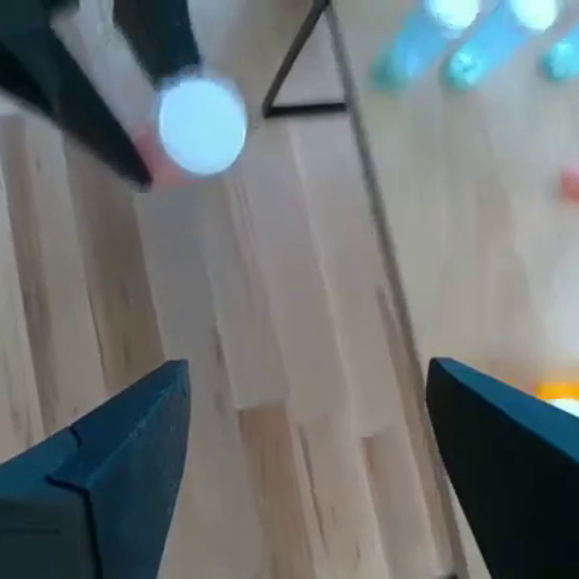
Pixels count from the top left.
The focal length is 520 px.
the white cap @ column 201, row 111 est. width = 2.5 centimeters
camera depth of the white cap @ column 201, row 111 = 14.3 centimeters
